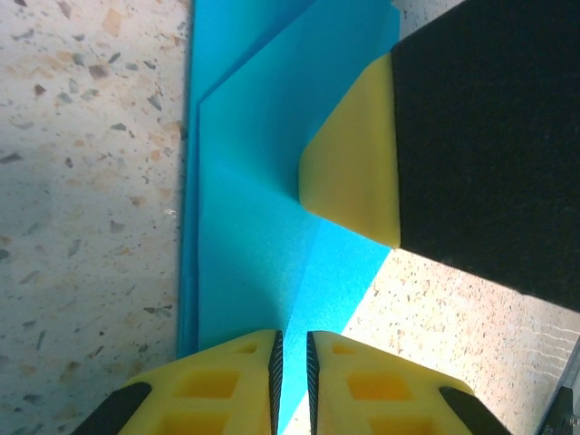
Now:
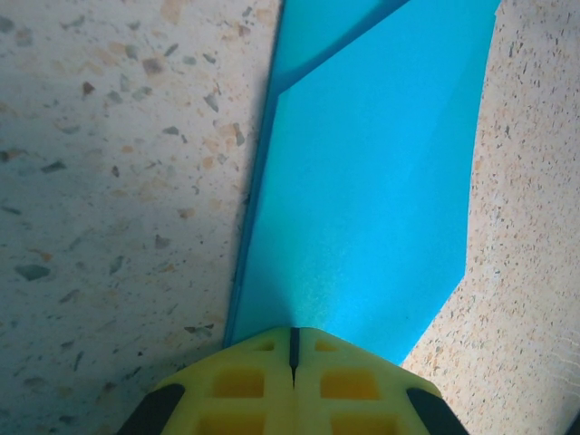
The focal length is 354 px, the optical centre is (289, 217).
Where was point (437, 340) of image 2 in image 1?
[397, 323]
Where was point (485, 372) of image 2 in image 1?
[450, 356]
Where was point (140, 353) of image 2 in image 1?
[101, 333]
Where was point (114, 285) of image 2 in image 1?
[73, 267]
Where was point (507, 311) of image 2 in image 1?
[464, 295]
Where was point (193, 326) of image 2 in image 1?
[152, 307]
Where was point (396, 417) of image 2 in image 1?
on the gripper
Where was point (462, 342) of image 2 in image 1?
[423, 325]
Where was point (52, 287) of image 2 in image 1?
[12, 269]
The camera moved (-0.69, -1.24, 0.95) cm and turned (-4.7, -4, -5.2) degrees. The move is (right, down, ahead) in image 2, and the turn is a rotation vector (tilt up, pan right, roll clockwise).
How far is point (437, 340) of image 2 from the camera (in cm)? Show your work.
Same point in image 1: (397, 323)
Lens distortion: small
Without the rotation = (397, 323) rotated by (4.7, 4, 5.2) degrees = (413, 305)
Parallax in y = 305 − 340 = -35 px
Pixels from centre = 305 − 217 = 88 px
Depth = (focal length × move down − pixels from centre × move ahead) ÷ parallax = (354 × (-1.24) − 88 × 0.95) ÷ (-35) = (-438.96 − 83.6) ÷ (-35) = -522.56 ÷ (-35) = 14.9 cm
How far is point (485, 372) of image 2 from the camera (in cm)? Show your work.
Same point in image 1: (450, 356)
Lens distortion: small
Without the rotation = (450, 356) rotated by (4.7, 4, 5.2) degrees = (463, 342)
Parallax in y = 342 − 372 = -30 px
Pixels from centre = 342 − 217 = 125 px
Depth = (focal length × move down − pixels from centre × move ahead) ÷ parallax = (354 × (-1.24) − 125 × 0.95) ÷ (-30) = (-438.96 − 118.75) ÷ (-30) = -557.71 ÷ (-30) = 18.6 cm
